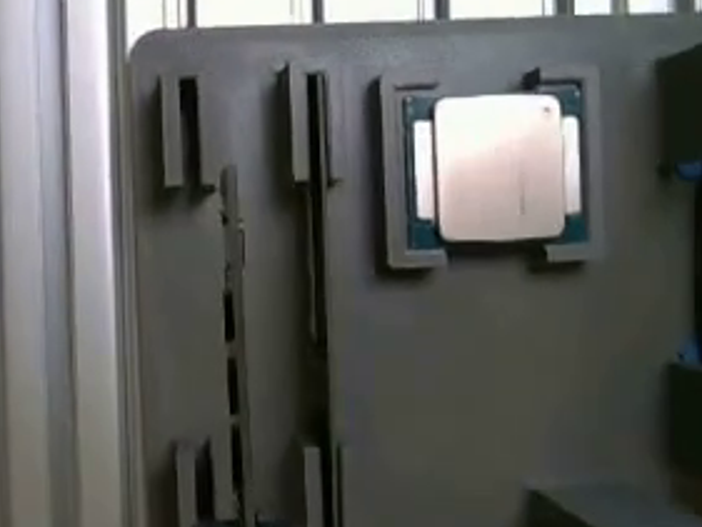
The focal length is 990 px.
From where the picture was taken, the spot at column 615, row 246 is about 32.1 centimeters away.
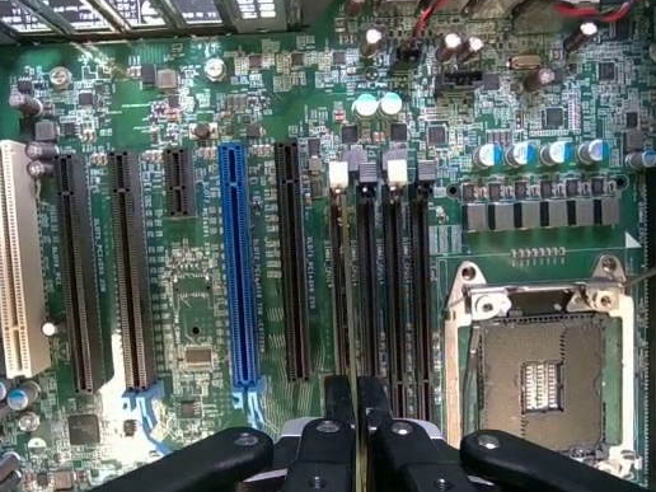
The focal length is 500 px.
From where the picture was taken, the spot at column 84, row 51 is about 18.7 centimeters away.
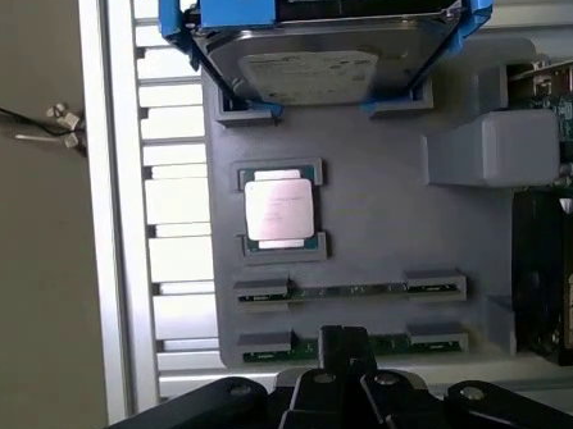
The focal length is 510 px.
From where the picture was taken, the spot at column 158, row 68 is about 34.0 centimeters away.
